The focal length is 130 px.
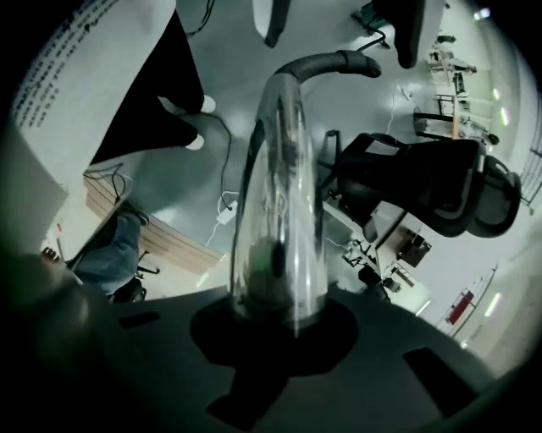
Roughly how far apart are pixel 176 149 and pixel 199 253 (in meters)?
1.111

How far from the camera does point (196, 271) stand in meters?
1.496

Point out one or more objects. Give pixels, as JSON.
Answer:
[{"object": "chrome tube", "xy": [279, 203]}]

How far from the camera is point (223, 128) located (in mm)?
757

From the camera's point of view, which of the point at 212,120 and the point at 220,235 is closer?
the point at 212,120

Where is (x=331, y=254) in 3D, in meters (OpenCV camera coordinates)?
(0.877, 0.633, 1.881)

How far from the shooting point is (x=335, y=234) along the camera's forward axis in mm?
1664

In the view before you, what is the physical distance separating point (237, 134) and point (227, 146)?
0.112 meters

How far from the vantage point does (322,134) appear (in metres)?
0.970

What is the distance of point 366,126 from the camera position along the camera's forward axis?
1050 millimetres

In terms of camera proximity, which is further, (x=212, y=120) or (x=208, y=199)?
(x=208, y=199)

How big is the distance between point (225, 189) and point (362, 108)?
1569 mm

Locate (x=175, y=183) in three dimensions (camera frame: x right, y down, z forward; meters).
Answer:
(-0.761, -0.243, 0.811)

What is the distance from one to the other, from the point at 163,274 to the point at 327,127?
2684 mm

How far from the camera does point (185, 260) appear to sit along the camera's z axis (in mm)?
1350

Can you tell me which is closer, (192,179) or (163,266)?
(192,179)

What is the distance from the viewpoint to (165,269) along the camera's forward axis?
1365 mm

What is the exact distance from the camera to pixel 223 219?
40.20 inches
